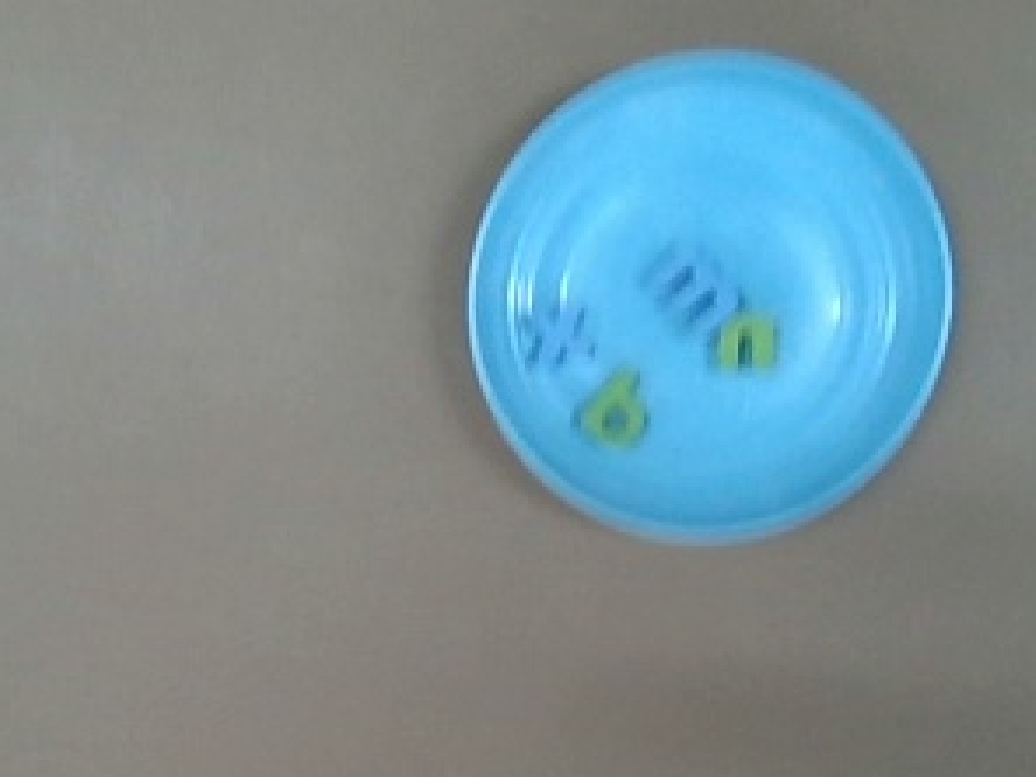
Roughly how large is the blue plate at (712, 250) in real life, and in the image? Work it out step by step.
Physical span: about 20.1 cm
Edge pixels: (710, 54), (710, 540)
Span in the image = 540 - 54 = 486 px
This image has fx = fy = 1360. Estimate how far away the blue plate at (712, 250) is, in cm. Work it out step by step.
Depth = focal length * physical span / span in the image = 1360 * 20.1 / 486 = 56.2 cm
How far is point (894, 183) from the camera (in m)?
0.56
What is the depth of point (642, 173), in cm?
57.8
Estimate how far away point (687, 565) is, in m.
0.61
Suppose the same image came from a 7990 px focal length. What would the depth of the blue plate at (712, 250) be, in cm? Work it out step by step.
Depth = focal length * physical span / span in the image = 7990 * 20.1 / 486 = 330.5 cm
